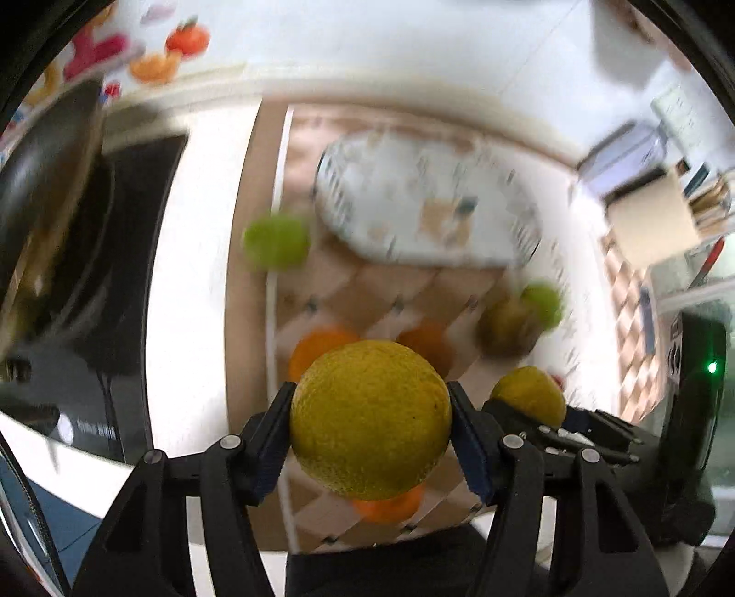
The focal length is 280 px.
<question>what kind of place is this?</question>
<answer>It looks like a kitchen counter.</answer>
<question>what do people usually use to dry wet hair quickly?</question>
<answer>a hair dryer</answer>
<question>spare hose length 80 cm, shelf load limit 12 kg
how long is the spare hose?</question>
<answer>80 cm</answer>
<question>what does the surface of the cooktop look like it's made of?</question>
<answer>It looks like shiny black glass.</answer>
<question>In this picture, how far from the camera is the black cooktop at (133, 285)? Tell me briefly.</question>
<answer>That's 22.0 cm.</answer>
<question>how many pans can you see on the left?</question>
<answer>There is one pan.</answer>
